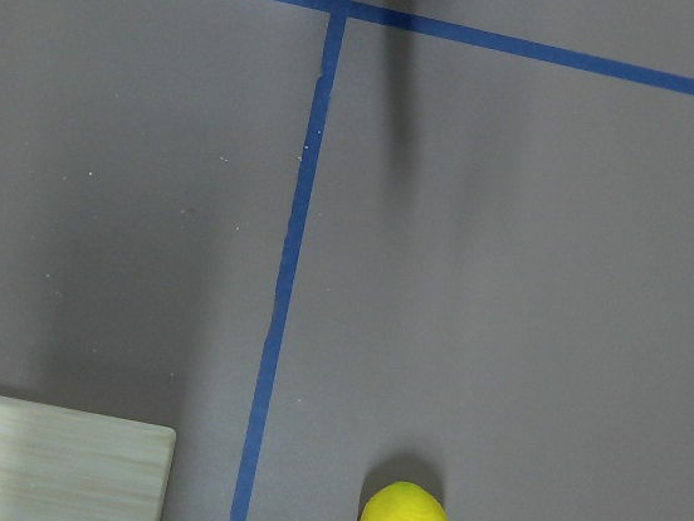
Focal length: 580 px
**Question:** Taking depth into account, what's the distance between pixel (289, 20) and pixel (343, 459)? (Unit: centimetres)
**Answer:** 27 centimetres

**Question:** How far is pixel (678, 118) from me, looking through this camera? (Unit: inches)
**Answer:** 14 inches

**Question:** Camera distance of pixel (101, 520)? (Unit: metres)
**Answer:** 0.33 metres

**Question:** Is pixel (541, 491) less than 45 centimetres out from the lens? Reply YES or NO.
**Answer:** YES

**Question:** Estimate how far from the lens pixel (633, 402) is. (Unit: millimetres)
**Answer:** 367 millimetres

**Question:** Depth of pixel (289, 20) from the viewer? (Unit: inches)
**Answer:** 14 inches

